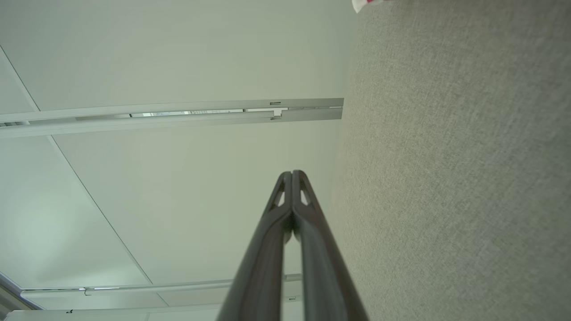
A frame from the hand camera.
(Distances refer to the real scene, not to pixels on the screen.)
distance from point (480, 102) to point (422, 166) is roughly 6.7 cm
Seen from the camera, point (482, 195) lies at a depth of 13.1 cm.
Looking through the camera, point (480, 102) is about 12.9 cm away.
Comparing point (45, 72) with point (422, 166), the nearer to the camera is point (422, 166).
